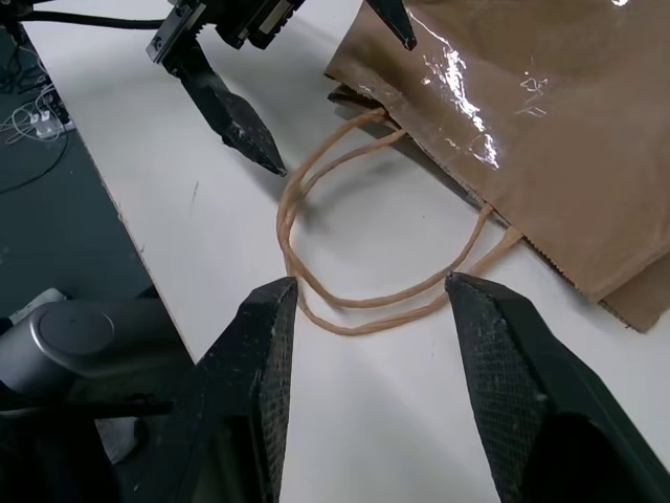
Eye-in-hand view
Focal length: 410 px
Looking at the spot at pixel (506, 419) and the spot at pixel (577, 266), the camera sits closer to the spot at pixel (506, 419).
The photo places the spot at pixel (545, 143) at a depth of nineteen centimetres.
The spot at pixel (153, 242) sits twenty-two centimetres from the camera.
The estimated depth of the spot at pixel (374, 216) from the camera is twenty centimetres.
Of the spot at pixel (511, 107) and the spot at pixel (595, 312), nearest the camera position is the spot at pixel (595, 312).
